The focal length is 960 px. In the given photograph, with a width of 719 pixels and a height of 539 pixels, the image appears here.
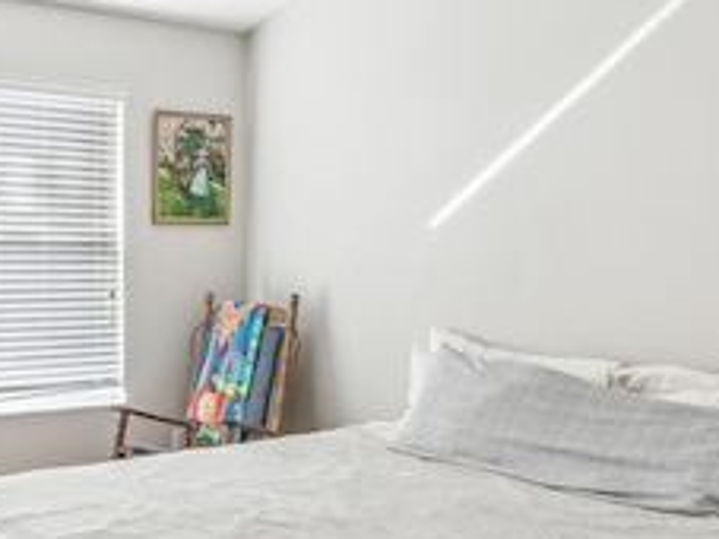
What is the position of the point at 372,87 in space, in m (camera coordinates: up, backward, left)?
(0.76, -4.11, -0.03)

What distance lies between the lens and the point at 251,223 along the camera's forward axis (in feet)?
15.5

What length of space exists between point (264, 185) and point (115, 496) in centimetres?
242

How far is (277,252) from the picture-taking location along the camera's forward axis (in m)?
4.59

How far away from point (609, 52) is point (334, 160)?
133 centimetres

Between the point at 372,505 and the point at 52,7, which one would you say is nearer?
the point at 372,505

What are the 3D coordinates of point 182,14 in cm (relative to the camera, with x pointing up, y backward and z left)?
(117, -435, 83)

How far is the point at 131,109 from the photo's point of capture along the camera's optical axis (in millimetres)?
4287

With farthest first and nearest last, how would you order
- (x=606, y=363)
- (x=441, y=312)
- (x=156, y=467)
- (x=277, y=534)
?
1. (x=441, y=312)
2. (x=606, y=363)
3. (x=156, y=467)
4. (x=277, y=534)

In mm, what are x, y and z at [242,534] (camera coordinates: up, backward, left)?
(-613, -2223, 282)

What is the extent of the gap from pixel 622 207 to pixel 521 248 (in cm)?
41

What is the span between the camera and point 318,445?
3.25 metres

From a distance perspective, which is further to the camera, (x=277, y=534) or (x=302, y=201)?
(x=302, y=201)

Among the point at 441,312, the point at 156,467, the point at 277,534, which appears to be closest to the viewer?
the point at 277,534

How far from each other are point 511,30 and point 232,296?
1.88m

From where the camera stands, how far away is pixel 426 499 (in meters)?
2.66

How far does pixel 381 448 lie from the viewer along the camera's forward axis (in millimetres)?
3260

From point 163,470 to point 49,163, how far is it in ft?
6.07

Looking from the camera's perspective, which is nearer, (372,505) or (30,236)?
(372,505)

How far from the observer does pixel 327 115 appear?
4.32 metres

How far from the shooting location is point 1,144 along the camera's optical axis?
3.90 metres

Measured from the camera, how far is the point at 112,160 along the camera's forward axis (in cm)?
427

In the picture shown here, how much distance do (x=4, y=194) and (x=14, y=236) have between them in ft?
0.60
